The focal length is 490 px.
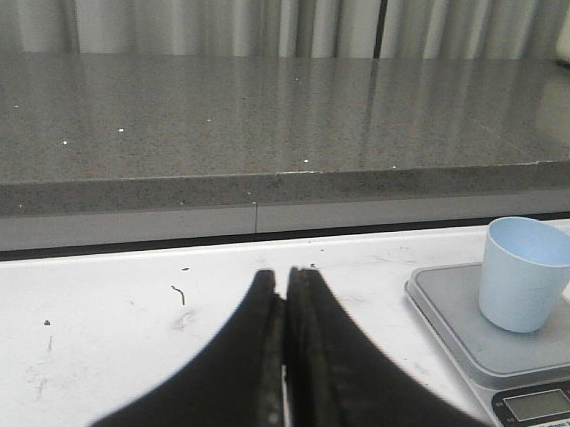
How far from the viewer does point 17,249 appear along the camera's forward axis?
570 millimetres

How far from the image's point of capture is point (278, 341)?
96 mm

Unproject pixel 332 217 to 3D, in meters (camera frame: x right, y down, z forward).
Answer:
(0.061, 0.005, 0.634)

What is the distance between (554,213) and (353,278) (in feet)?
1.161

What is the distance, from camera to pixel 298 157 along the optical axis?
624 millimetres

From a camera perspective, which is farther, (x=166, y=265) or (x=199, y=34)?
(x=199, y=34)

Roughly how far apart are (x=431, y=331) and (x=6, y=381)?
1.230 ft

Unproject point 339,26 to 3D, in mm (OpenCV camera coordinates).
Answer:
(130, -451, 1167)

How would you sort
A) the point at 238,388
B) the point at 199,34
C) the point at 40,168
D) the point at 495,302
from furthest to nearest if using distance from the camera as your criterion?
the point at 199,34, the point at 40,168, the point at 495,302, the point at 238,388

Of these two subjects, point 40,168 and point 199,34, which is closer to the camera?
point 40,168

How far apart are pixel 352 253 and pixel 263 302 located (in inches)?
20.28

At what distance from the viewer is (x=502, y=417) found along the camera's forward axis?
38.6 cm

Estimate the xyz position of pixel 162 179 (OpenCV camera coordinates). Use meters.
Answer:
(-0.138, -0.038, 0.554)

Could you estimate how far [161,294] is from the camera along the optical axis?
0.527 m

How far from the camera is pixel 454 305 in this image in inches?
18.67

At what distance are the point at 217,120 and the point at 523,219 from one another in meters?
0.446

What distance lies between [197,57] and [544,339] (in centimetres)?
89.8

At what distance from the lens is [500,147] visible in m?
0.689

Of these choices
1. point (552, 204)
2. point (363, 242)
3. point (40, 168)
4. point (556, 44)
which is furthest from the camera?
point (556, 44)

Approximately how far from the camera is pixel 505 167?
2.094 ft

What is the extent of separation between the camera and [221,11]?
1097 mm

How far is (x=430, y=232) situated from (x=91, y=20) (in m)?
0.846

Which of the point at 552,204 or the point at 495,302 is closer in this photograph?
the point at 495,302
